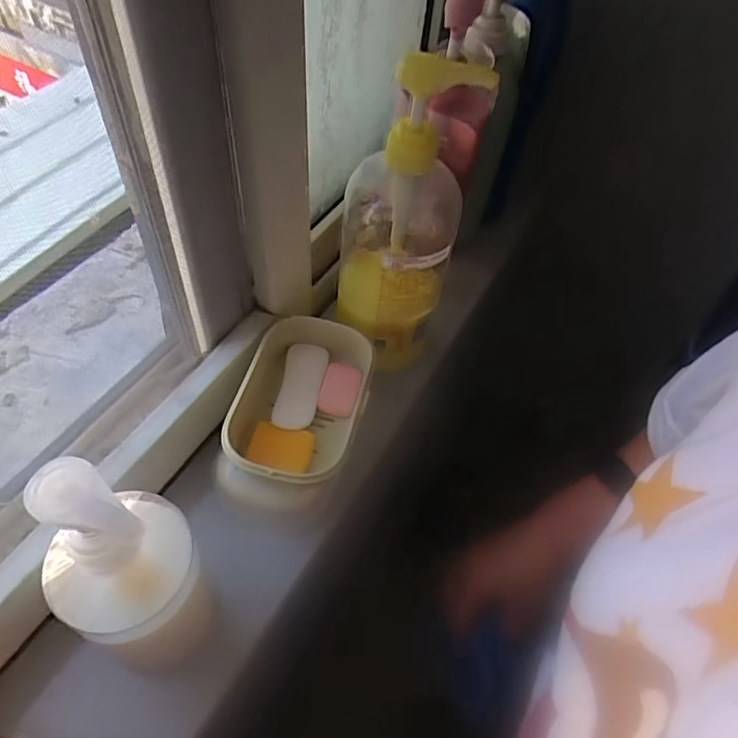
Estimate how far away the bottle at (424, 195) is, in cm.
42.6
